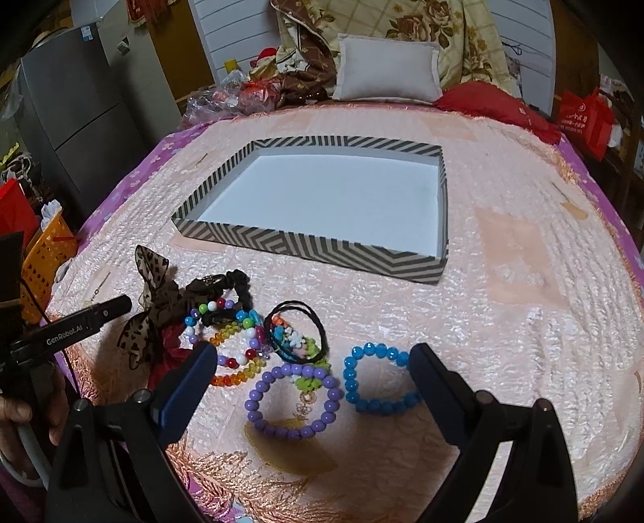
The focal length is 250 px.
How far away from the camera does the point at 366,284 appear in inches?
8.54

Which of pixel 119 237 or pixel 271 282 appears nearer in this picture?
pixel 271 282

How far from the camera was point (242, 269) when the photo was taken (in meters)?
0.256

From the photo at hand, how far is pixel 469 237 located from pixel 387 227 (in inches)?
3.70

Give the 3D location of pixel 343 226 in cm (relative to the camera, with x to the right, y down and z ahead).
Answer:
(3.5, -5.3, 26.4)

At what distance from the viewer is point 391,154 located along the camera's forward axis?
1.079 ft

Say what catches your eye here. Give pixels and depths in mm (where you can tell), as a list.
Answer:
- white pillow (386,72): 637 mm
- blue bead bracelet (378,378)
- purple bead bracelet (296,396)
- leopard-print bow (155,309): 209 mm
- striped box (322,250): 221 mm
- red bag (583,117)

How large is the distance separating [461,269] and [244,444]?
24.3 centimetres

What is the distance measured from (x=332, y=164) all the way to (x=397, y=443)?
0.359 metres

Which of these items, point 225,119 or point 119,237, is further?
point 225,119

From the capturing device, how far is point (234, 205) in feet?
1.093

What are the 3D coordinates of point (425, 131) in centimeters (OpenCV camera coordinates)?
(23.3, -29.2, 40.0)

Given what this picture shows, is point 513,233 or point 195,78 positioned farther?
point 195,78

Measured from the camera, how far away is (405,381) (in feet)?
0.524

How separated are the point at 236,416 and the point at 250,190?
303mm

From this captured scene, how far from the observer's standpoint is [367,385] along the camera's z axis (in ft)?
0.539

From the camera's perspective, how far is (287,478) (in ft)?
0.427

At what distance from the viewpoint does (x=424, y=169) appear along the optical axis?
306 millimetres
